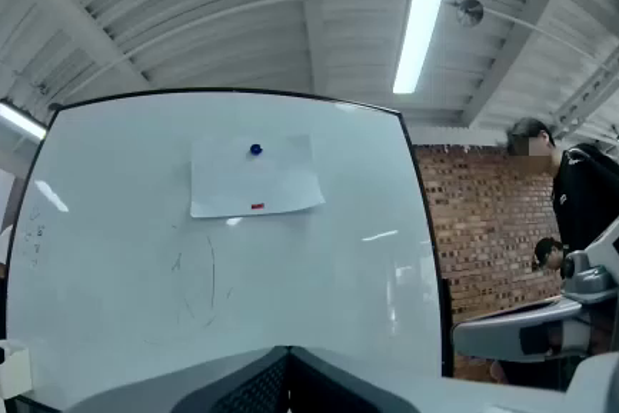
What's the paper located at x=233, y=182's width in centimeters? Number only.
28.6
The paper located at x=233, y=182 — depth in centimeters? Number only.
46.3
